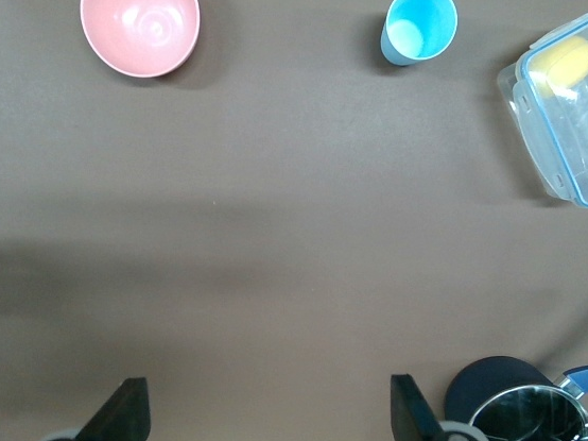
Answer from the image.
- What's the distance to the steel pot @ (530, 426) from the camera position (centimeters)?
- 53.3 centimeters
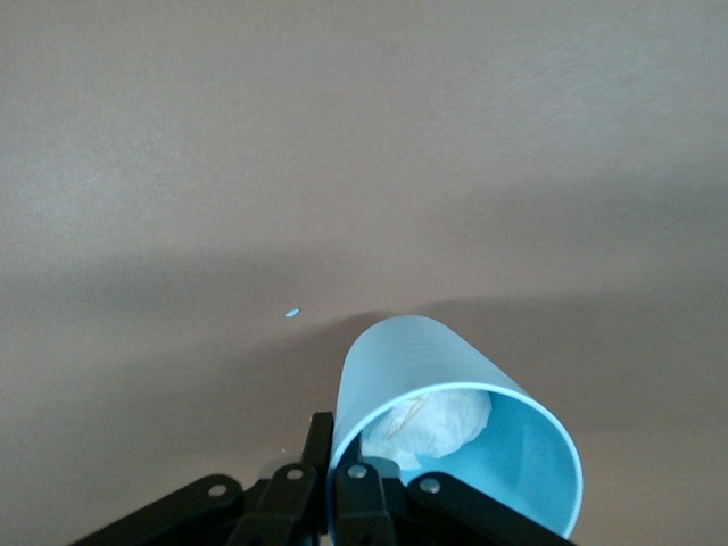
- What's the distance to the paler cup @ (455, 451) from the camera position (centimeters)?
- 18.4 centimeters
